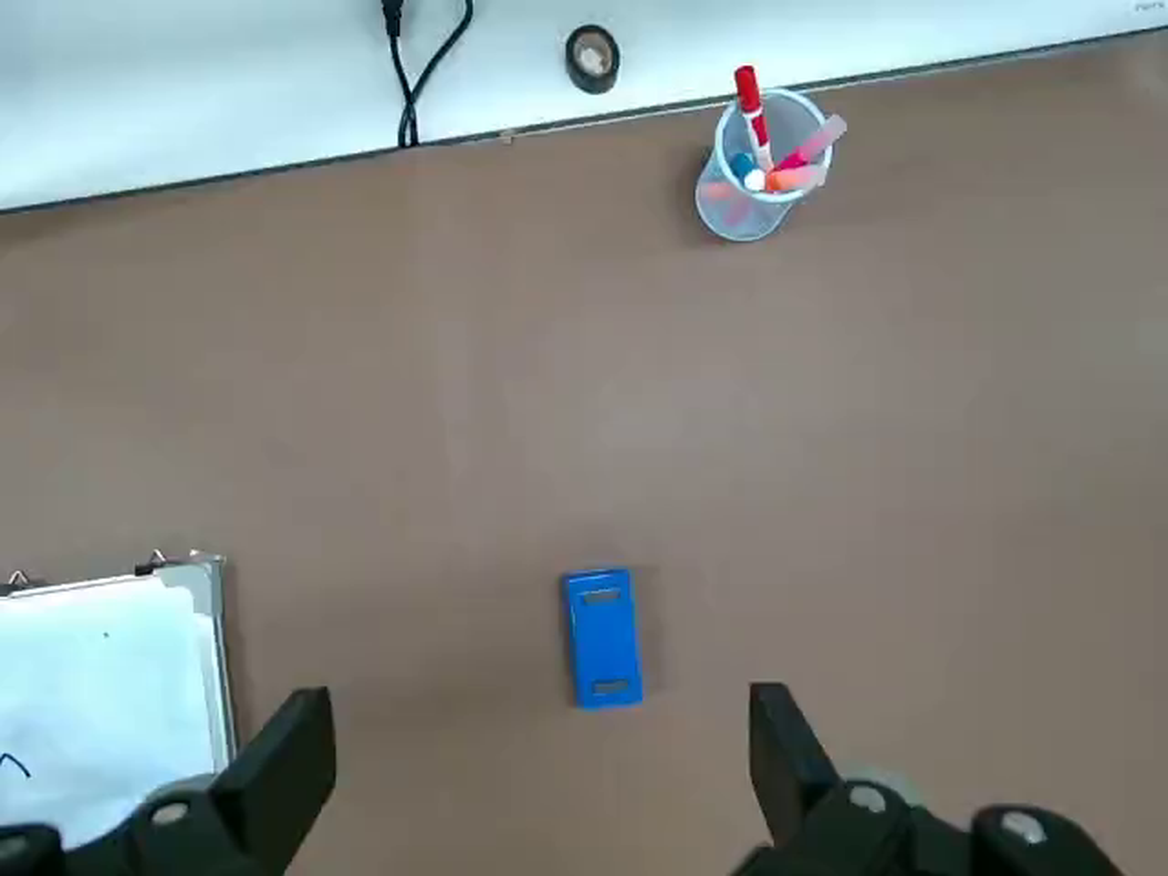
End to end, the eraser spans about 11.1 centimetres.
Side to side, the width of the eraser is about 5.9 centimetres.
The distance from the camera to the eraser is 56.8 centimetres.
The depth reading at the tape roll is 63.4 centimetres.
